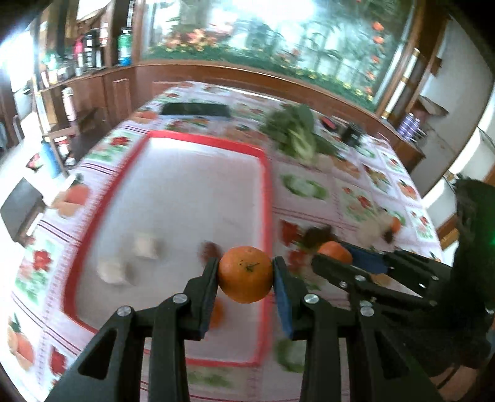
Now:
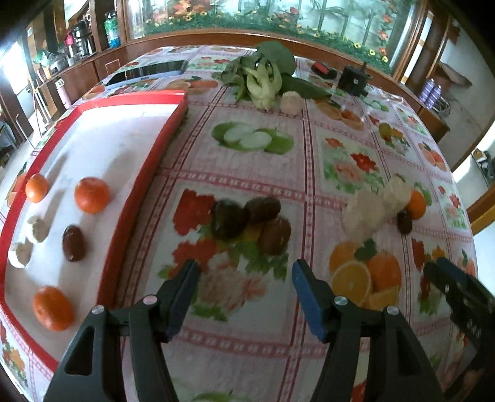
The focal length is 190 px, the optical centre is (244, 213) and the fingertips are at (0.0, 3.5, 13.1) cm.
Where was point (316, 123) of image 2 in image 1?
[335, 176]
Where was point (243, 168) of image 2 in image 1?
[305, 207]
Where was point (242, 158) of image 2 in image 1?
[303, 201]
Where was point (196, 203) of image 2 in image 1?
[288, 227]
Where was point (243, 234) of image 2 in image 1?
[316, 245]
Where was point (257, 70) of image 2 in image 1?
[300, 134]
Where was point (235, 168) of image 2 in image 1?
[301, 207]
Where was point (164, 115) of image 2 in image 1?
[245, 163]
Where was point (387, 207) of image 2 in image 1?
[379, 229]
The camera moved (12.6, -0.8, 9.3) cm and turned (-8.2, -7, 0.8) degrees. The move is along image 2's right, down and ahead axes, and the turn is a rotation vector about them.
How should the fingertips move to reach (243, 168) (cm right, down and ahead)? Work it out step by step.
Same point in image 1: (305, 207)
Lens distortion: small
Corrected for the turn = (305, 207) rotated by (8.2, 7, -0.8) degrees = (333, 177)
Disparity in x = 333 − 243 = 90 px
Pixels from centre = 333 − 244 = 89 px
Depth = (focal length × move right − pixels from centre × move ahead) ÷ disparity = (190 × 12.6 − 89 × 9.3) ÷ 90 = (2394 − 827.7) ÷ 90 = 1566.3 ÷ 90 = 17.4 cm
Right of the camera = (x − centre x) × depth ÷ focal length = (243 − 244) × 17.4 ÷ 190 = -0.1 cm
Down from the camera = (y − centre y) × depth ÷ focal length = (168 − 213) × 17.4 ÷ 190 = -4.1 cm
Offset = (right, down, depth) − fingertips = (-0.1, -4.1, 17.4) − (0.0, 3.5, 13.1) = (-0.1, -7.6, 4.3) cm
Between the fingers? no
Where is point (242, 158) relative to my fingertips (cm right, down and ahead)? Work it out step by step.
Same point in image 1: (303, 201)
Lens distortion: small
Corrected for the turn = (303, 201) rotated by (8.2, 7, -0.8) degrees = (331, 171)
Disparity in x = 331 − 242 = 89 px
Pixels from centre = 331 − 244 = 87 px
Depth = (focal length × move right − pixels from centre × move ahead) ÷ disparity = (190 × 12.6 − 87 × 9.3) ÷ 89 = (2394 − 809.1) ÷ 89 = 1584.9 ÷ 89 = 17.8 cm
Right of the camera = (x − centre x) × depth ÷ focal length = (242 − 244) × 17.8 ÷ 190 = -0.2 cm
Down from the camera = (y − centre y) × depth ÷ focal length = (158 − 213) × 17.8 ÷ 190 = -5.2 cm
Offset = (right, down, depth) − fingertips = (-0.2, -5.2, 17.8) − (0.0, 3.5, 13.1) = (-0.2, -8.7, 4.7) cm
Between the fingers? no
